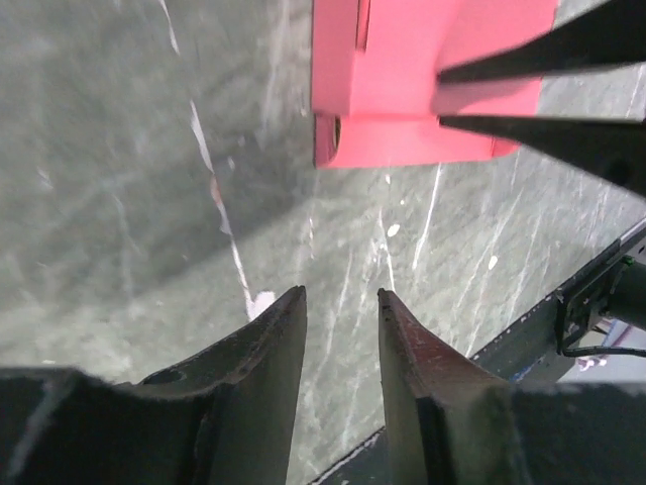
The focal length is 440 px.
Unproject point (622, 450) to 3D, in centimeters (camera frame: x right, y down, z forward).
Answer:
(2.1, 1.5, 2.9)

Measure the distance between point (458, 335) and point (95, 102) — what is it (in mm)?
256

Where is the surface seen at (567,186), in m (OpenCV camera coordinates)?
(0.193, -0.044, 0.326)

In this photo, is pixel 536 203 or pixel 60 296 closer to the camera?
pixel 60 296

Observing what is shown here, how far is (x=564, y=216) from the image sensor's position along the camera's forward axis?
0.34 m

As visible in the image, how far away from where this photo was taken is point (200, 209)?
6.59 inches

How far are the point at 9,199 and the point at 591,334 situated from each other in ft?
1.61

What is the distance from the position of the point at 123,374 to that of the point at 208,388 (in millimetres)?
119

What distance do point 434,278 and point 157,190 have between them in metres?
0.17

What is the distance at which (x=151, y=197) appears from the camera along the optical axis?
6.15 inches

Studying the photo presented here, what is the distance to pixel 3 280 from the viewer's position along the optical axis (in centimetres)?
14.0

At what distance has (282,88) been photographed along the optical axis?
6.70 inches

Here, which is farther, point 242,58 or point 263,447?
point 242,58

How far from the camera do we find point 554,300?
0.37 meters

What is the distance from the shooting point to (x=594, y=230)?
0.38 meters

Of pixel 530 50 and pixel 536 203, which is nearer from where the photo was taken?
pixel 530 50

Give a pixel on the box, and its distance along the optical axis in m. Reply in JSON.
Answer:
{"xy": [407, 91], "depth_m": 0.172}

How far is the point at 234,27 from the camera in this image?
0.15m
